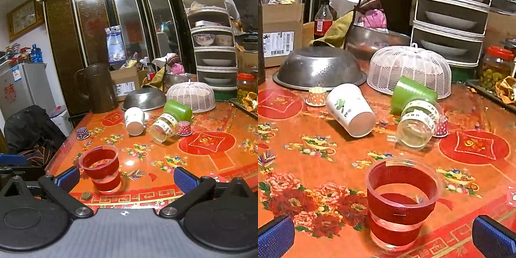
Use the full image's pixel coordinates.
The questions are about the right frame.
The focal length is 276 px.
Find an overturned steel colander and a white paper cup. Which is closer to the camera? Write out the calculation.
Overturned steel colander: at (320, 70), depth ≈ 65.1 cm
White paper cup: at (350, 110), depth ≈ 44.4 cm
Depths: 44.4 < 65.1
Closer to the camera: white paper cup
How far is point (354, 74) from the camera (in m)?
0.71
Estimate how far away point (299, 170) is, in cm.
38.2
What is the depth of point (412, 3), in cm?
148.7
